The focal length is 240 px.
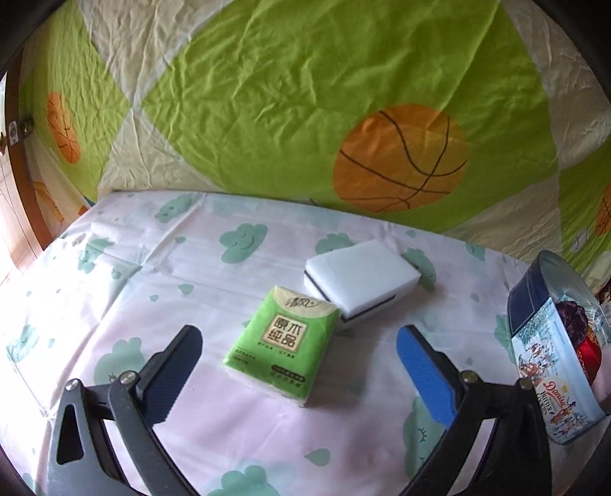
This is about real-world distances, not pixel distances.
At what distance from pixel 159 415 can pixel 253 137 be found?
23.8 centimetres

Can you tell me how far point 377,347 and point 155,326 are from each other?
16.7 cm

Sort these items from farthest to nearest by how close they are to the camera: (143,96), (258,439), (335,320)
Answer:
1. (143,96)
2. (335,320)
3. (258,439)

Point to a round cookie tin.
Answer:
(553, 377)

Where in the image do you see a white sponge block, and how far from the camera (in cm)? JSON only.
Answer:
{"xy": [361, 284], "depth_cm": 16.8}

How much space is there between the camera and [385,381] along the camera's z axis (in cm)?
13.6

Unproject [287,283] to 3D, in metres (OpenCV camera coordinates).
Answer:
(-0.010, 0.019, 0.198)

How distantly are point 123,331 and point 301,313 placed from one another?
0.139 meters

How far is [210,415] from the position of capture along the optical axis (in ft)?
0.362

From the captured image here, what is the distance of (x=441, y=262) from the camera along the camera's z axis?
0.794 feet

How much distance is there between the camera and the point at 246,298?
0.595ft

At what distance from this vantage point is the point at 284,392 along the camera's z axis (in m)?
0.108

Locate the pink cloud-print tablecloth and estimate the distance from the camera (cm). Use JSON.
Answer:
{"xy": [152, 289], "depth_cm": 17.2}

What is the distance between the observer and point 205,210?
0.273 metres

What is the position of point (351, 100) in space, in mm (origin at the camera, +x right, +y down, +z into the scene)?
(47, -146, 171)

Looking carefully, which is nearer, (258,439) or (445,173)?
(258,439)

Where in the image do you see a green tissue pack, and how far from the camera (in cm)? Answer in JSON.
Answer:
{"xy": [284, 345], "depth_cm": 12.5}

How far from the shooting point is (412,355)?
0.301 ft

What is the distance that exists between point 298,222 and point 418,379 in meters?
0.216

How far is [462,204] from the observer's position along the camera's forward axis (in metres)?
0.241

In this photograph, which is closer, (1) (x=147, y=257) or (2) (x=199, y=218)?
(1) (x=147, y=257)
